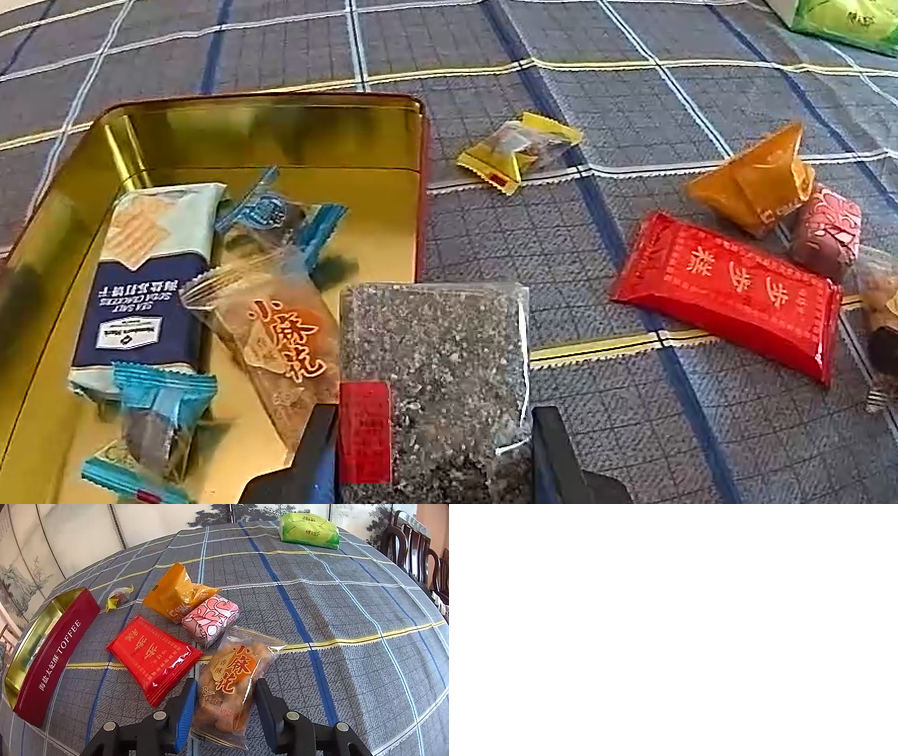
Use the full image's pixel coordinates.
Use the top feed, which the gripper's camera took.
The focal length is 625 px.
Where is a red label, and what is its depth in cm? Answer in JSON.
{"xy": [364, 432], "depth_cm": 10.8}
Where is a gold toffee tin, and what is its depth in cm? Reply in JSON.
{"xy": [58, 236], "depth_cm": 26.0}
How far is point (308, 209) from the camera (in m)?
0.284
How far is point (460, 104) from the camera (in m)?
0.371
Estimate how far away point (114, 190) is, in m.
0.307
